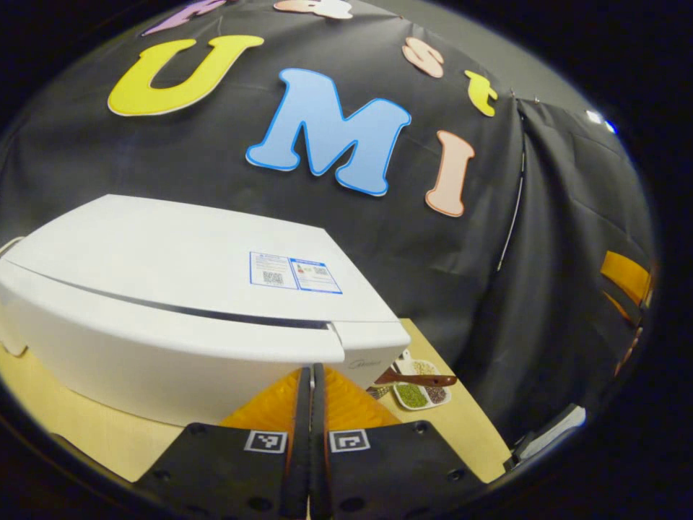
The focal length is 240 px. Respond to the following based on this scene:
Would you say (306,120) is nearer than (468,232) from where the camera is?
Yes

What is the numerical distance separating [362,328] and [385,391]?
0.286 metres

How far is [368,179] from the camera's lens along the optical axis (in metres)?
0.530

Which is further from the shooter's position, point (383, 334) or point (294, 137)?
point (294, 137)

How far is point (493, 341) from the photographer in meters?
0.753

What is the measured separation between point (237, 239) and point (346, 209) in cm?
34.9

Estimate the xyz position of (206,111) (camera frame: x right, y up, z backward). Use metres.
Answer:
(-0.263, 0.351, -0.309)

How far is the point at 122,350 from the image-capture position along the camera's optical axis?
0.082 meters

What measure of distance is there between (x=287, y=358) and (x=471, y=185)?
31.03 inches

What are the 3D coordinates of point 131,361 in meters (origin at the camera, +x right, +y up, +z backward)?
(-0.141, -0.079, -0.088)

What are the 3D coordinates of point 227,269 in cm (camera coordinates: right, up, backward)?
(-10.0, -0.9, -17.7)

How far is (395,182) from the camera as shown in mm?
562

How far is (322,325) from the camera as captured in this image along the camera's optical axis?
0.167 metres

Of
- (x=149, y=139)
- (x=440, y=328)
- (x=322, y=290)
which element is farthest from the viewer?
(x=440, y=328)

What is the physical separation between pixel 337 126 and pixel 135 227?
46.4 centimetres

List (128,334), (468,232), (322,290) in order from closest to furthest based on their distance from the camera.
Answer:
(128,334), (322,290), (468,232)

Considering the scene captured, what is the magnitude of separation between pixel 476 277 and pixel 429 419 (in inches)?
24.14

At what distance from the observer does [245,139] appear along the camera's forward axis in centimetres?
38.0

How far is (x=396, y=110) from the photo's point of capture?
1.565 ft

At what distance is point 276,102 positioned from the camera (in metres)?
0.368

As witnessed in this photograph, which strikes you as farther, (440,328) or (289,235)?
(440,328)

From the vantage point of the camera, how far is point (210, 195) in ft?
1.309

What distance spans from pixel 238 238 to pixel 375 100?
521 mm
